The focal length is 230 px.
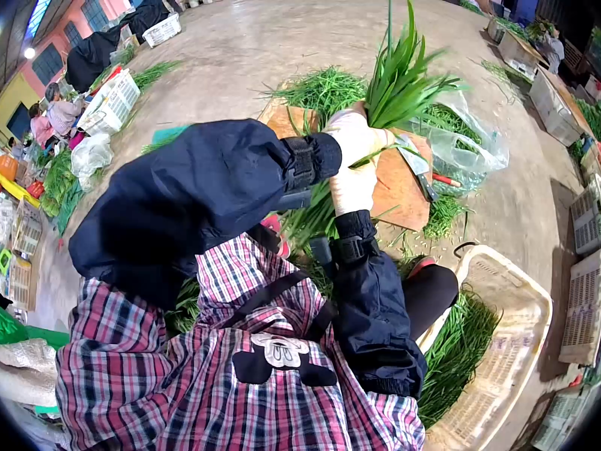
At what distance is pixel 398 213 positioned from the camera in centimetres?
60.9

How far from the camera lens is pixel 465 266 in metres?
0.47

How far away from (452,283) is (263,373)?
1.317 ft

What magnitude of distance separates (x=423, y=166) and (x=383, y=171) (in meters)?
0.15

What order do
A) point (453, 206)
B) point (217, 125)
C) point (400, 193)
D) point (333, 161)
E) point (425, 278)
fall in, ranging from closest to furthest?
1. point (217, 125)
2. point (333, 161)
3. point (425, 278)
4. point (400, 193)
5. point (453, 206)

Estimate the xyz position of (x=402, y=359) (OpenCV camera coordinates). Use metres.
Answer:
(0.133, 0.177, 0.244)

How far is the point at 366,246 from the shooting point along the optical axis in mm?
301

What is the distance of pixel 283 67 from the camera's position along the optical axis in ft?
4.61

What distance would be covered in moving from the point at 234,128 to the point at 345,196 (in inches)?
6.99

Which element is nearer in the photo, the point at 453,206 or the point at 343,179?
the point at 343,179

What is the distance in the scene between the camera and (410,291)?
0.41 metres

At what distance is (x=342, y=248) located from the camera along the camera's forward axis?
0.32 meters

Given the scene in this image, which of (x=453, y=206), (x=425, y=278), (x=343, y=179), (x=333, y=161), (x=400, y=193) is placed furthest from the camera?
(x=453, y=206)

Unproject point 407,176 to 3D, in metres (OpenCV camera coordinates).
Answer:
(0.327, -0.145, 0.642)

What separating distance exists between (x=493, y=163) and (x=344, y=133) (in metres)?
0.66

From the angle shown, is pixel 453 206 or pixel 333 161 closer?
pixel 333 161

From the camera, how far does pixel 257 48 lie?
155.7 centimetres

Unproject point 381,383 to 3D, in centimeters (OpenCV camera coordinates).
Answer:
(9.9, 19.6, 22.3)

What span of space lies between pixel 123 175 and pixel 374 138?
26.6cm

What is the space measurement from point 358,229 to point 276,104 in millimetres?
1183

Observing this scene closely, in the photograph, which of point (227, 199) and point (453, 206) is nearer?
point (227, 199)

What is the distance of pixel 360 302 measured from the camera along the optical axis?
0.941ft

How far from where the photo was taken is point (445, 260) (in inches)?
31.73
